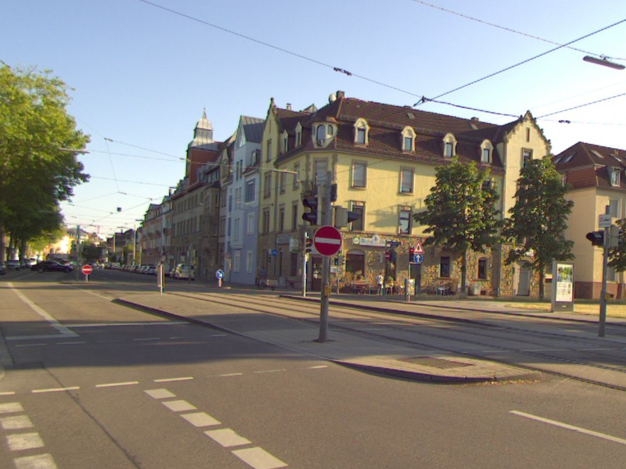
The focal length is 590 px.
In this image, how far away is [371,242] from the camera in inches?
2001

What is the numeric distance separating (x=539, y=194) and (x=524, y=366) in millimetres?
34108

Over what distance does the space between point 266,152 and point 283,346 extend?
49960 millimetres

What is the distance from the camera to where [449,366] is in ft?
26.4

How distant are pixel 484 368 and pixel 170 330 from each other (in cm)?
702

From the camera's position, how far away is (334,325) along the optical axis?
1412 centimetres

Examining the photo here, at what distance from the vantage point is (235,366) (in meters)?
8.44

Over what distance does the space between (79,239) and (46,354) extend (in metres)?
40.5

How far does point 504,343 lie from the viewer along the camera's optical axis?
1183cm

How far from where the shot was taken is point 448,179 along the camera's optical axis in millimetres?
38132

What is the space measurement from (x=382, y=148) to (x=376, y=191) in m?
3.57

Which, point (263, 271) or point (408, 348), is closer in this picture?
point (408, 348)

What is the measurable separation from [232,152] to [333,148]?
23452mm

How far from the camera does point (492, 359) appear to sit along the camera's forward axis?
8.55 m

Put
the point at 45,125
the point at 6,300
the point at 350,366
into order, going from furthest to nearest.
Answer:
the point at 45,125 > the point at 6,300 > the point at 350,366

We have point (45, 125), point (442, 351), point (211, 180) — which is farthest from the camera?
point (211, 180)

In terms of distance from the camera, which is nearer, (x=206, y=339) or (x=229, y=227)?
(x=206, y=339)

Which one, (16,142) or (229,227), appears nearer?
(16,142)

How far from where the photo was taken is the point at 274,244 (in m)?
52.3

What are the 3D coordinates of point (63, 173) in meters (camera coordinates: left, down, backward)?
(22.17, -5.17, -56.21)

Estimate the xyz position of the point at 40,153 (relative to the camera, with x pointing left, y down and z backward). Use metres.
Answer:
(22.04, -6.24, -51.35)

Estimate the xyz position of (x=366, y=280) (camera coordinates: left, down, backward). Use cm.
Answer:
(-455, 370, -4948)

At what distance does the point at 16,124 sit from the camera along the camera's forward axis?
47340mm
